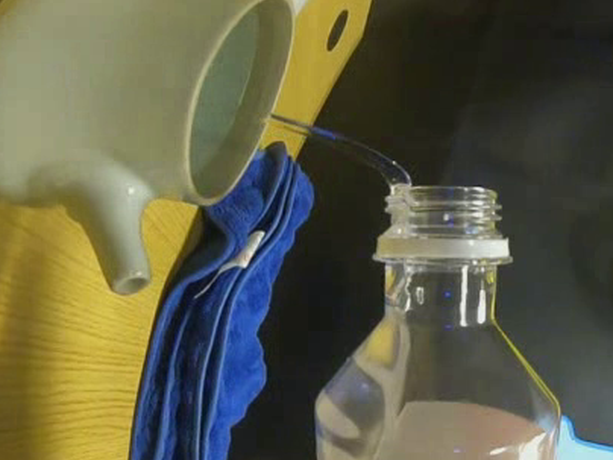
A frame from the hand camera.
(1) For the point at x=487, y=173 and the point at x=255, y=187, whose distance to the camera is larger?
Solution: The point at x=487, y=173
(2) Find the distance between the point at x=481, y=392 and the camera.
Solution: 3.4 inches
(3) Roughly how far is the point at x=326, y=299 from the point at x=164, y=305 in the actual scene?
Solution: 13.5 inches
